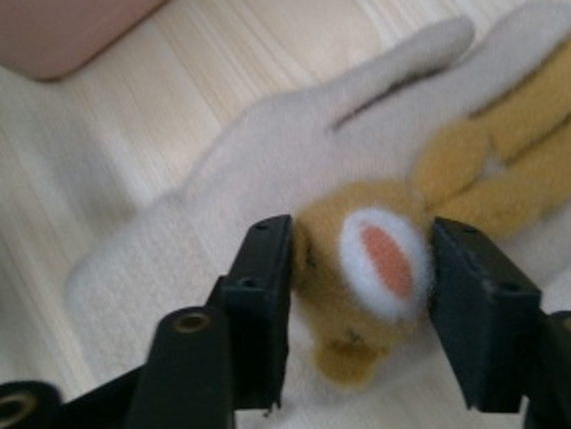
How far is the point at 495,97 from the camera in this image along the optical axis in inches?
5.03

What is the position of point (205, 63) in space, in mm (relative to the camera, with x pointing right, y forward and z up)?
(-33, 188, 64)

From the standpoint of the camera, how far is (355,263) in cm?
10.2

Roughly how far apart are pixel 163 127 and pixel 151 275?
0.07 metres

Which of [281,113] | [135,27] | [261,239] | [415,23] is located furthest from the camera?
[135,27]

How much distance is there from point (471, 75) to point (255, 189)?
0.243 ft

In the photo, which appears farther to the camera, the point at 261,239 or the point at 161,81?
the point at 161,81

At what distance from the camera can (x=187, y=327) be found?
0.07m

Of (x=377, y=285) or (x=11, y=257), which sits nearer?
(x=377, y=285)

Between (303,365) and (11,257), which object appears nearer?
(303,365)

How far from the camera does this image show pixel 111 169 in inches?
7.36

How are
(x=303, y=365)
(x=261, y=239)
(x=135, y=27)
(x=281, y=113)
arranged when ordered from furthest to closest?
(x=135, y=27) > (x=281, y=113) > (x=303, y=365) > (x=261, y=239)

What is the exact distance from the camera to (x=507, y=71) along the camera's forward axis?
0.13 metres

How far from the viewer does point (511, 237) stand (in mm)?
114

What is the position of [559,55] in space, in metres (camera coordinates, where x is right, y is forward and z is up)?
(0.085, 0.128, 0.049)

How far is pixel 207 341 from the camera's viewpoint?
6.4cm

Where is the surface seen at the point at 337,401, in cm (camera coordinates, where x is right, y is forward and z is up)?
(1.7, 13.9, -6.1)

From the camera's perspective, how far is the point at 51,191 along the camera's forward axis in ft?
0.63

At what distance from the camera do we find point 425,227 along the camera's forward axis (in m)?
0.10

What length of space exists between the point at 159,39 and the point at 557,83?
0.16m

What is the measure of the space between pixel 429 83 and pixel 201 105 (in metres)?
0.10

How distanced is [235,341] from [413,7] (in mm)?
157

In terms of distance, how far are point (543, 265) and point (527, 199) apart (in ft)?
0.14
